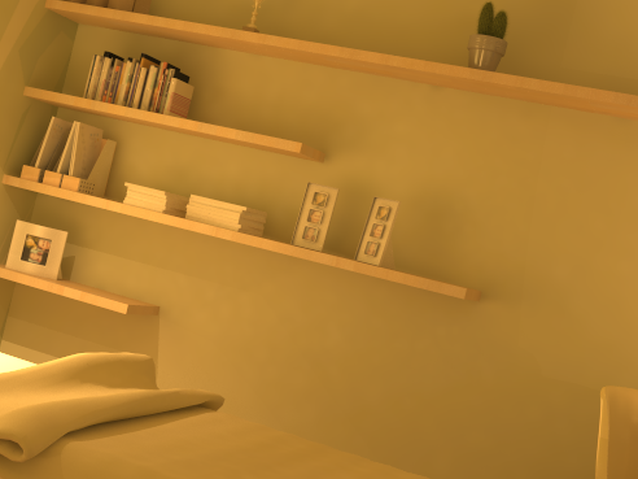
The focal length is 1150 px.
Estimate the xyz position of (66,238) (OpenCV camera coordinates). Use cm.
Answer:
(-111, 0, 499)

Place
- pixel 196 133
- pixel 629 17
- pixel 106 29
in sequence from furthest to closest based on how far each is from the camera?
pixel 106 29 → pixel 196 133 → pixel 629 17

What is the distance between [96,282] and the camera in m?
5.10

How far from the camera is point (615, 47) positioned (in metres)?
4.48

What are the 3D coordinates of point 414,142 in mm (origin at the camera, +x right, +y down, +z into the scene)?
(382, -395, 4698)

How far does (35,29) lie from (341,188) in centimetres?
152

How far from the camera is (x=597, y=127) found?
4.48 meters

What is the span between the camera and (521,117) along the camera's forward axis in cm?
457

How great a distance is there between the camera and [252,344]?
4851 millimetres

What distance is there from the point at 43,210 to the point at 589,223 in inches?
94.7

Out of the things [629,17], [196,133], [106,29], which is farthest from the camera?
[106,29]

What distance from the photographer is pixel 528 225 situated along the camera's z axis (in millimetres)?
4534

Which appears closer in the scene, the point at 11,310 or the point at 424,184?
the point at 424,184

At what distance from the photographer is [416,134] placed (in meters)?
4.69

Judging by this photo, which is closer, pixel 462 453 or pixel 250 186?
pixel 462 453

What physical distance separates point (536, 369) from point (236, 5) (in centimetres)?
198

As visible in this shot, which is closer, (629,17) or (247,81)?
(629,17)

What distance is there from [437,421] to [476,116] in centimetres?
121

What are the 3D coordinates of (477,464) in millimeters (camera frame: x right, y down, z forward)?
(602, 857, 4528)

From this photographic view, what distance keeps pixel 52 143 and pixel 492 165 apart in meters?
1.90

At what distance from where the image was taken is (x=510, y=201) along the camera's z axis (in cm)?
456

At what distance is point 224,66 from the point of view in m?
4.99

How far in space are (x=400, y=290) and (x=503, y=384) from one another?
0.54 meters
